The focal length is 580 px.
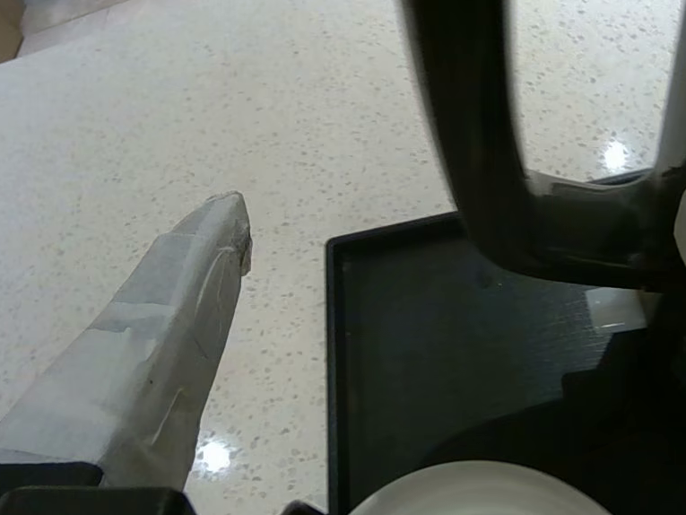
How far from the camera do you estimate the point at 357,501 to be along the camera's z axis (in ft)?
0.819

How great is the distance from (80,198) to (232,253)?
0.354 metres

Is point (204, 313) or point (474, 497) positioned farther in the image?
point (474, 497)

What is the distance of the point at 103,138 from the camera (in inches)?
18.47

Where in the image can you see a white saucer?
(476,503)

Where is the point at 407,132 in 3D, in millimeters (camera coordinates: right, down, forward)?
(40, -78, 358)

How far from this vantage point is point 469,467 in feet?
0.480

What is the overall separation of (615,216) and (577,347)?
10.6cm

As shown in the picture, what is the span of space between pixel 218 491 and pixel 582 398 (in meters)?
0.174

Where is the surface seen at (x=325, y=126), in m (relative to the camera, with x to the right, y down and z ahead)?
(-0.011, -0.086, 0.385)

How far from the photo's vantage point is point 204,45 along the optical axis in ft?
1.593

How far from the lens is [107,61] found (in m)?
0.525

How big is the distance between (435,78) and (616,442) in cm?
18.7

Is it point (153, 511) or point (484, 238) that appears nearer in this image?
point (153, 511)

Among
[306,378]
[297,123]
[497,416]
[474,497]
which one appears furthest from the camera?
[297,123]

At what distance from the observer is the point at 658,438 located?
220 mm

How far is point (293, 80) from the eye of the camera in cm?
42.2

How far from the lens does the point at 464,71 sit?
0.333 feet
